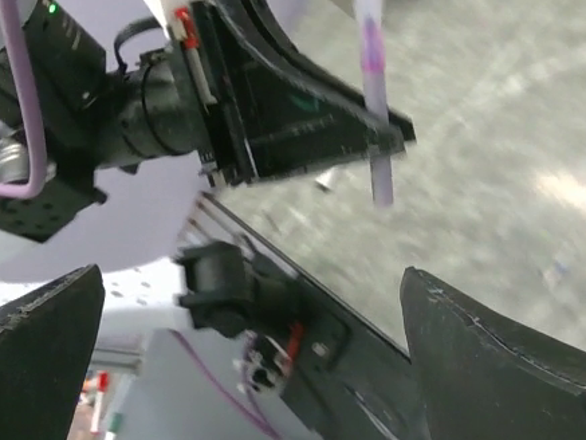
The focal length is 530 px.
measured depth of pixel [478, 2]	544 mm
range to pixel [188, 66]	265 mm
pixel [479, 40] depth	529 mm
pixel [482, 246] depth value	468 mm
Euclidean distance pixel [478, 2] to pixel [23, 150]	459 mm
